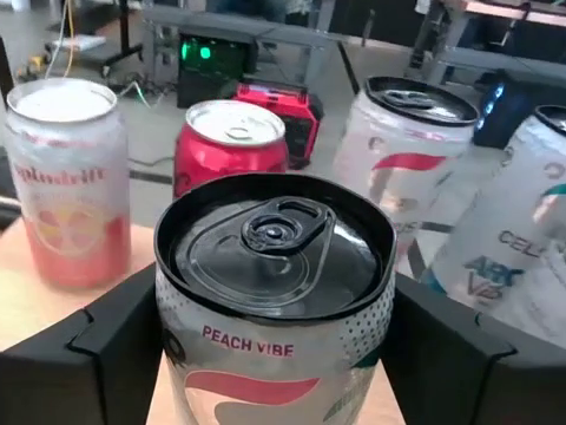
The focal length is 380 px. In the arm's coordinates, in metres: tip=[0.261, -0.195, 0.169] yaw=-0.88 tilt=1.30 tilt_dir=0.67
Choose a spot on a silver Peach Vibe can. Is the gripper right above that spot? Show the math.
Silver Peach Vibe can: at (271, 308)
Where the gripper would land: (270, 279)
Offset right in the image: about -0.004 m
Offset up in the image: about -0.029 m
Image right, in the arm's axes = (cos(yaw), sin(yaw)) = (cos(-0.88), sin(-0.88)) = (0.637, -0.771)
Image up, in the arm's axes = (-sin(yaw), cos(yaw)) = (0.771, 0.637)
Move = offset right * image right + offset up * image up = -0.004 * (0.637, -0.771) + (-0.029) * (0.771, 0.637) = (-0.025, -0.015) m
New position = tip + move = (0.261, -0.195) + (-0.025, -0.015) = (0.236, -0.210) m
Length of the move = sqrt((-0.025)^2 + (-0.015)^2) = 0.029 m
Lined up (within 0.02 m)? 0.029 >= 0.02, so no
